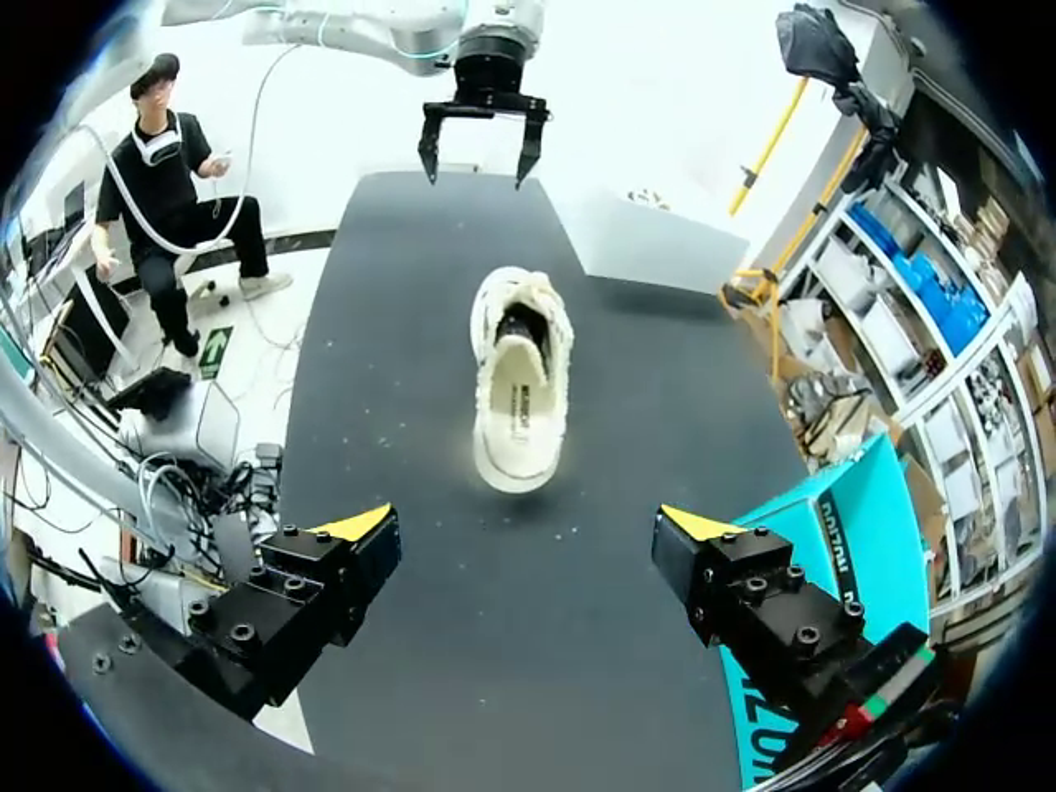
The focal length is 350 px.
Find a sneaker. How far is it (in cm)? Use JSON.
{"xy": [522, 337], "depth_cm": 30.2}
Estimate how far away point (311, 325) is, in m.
0.354
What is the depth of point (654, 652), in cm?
24.2
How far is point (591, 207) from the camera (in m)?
0.479
